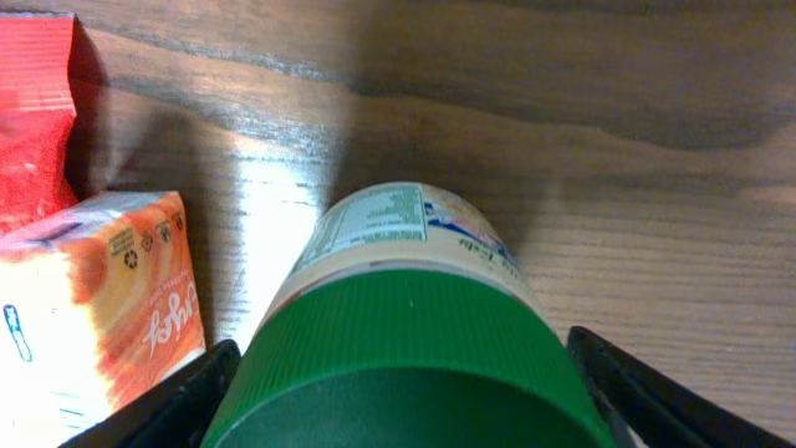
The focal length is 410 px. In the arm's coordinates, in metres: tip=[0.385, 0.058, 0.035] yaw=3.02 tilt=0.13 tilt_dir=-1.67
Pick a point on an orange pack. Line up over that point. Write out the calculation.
Orange pack: at (101, 334)
Where the gripper would land: (395, 284)
Error right in the picture ≈ -0.067 m
Error up in the picture ≈ 0.010 m, after correcting for the viewing angle (in raw pixels, the point is below the landing spot)
Picture right, in the arm's axes = (cos(yaw), sin(yaw)) = (cos(3.02), sin(3.02)) = (-0.993, 0.121)
Picture up, in the arm's axes = (-sin(yaw), cos(yaw)) = (-0.121, -0.993)
Move = error right · picture right + error up · picture up = -0.067 · (-0.993, 0.121) + 0.010 · (-0.121, -0.993) = (0.065, -0.018) m
Target = tip + move = (0.385, 0.058) + (0.065, -0.018) = (0.450, 0.040) m
Length of the move = √(0.065² + (-0.018)²) = 0.067 m
Lined up before the move (within 0.02 m)? 0.067 ≥ 0.02, so no
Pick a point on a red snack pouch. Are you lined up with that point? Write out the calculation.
Red snack pouch: at (37, 107)
Where the gripper would land: (395, 284)
Error right in the picture ≈ -0.097 m
Error up in the picture ≈ 0.059 m
Picture right, in the arm's axes = (cos(yaw), sin(yaw)) = (cos(3.02), sin(3.02)) = (-0.993, 0.121)
Picture up, in the arm's axes = (-sin(yaw), cos(yaw)) = (-0.121, -0.993)
Move = error right · picture right + error up · picture up = -0.097 · (-0.993, 0.121) + 0.059 · (-0.121, -0.993) = (0.089, -0.070) m
Target = tip + move = (0.385, 0.058) + (0.089, -0.070) = (0.474, -0.012) m
Length of the move = √(0.089² + (-0.070)²) = 0.113 m
Lined up (within 0.02 m)? 0.113 ≥ 0.02, so no
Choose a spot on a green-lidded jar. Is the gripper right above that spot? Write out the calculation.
Green-lidded jar: at (407, 354)
Where the gripper would land: (395, 284)
Error right in the picture ≈ 0.003 m
Error up in the picture ≈ 0.029 m, after correcting for the viewing angle (in raw pixels, the point is below the landing spot)
Picture right, in the arm's axes = (cos(yaw), sin(yaw)) = (cos(3.02), sin(3.02)) = (-0.993, 0.121)
Picture up, in the arm's axes = (-sin(yaw), cos(yaw)) = (-0.121, -0.993)
Move = error right · picture right + error up · picture up = 0.003 · (-0.993, 0.121) + 0.029 · (-0.121, -0.993) = (-0.006, -0.028) m
Target = tip + move = (0.385, 0.058) + (-0.006, -0.028) = (0.379, 0.030) m
Length of the move = √((-0.006)² + (-0.028)²) = 0.029 m
Lined up (within 0.02 m)? 0.029 ≥ 0.02, so no
